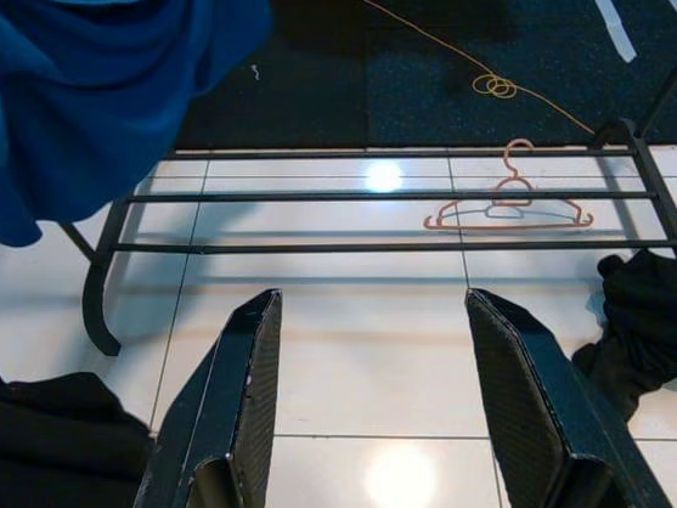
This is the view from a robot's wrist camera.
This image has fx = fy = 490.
true distance point column 462, row 107 to point column 541, row 446 (millimeters) ... 1212
point column 494, row 348 / point column 631, row 192 distance (millimeters) ... 1002
point column 541, row 446 camera depth (millimeters) ... 74
d_depth(point column 631, row 192, point column 494, row 348) (millimeters) ... 837
estimated 3D distance, point column 447, row 185 to point column 97, row 62 (millimeters) ... 795
point column 206, row 225 distance from viewpoint (millimeters) ... 1019
point column 447, row 185 distance to camera (millimeters) ... 1077
